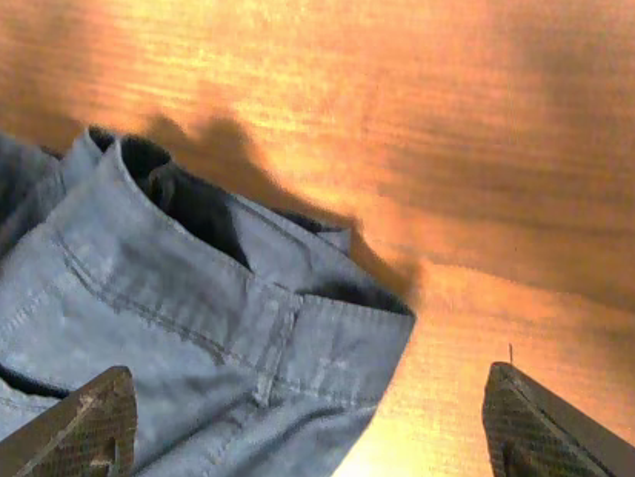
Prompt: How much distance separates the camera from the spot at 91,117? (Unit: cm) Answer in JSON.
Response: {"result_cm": 28.1}

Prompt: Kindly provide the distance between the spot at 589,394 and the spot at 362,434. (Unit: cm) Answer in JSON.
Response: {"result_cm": 10.9}

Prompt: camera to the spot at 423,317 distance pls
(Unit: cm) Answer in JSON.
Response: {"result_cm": 25.0}

